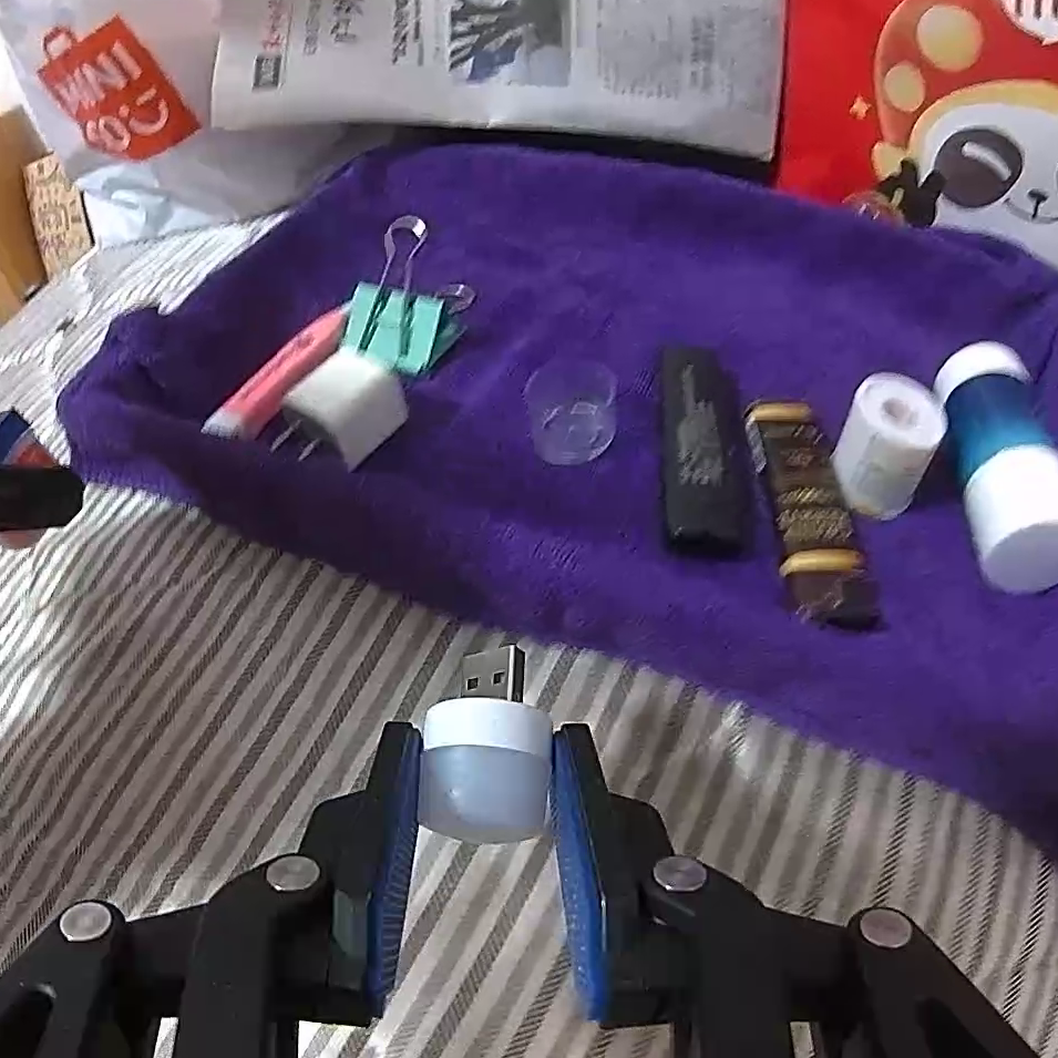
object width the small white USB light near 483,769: 0.021 m
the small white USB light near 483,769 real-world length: 0.036 m
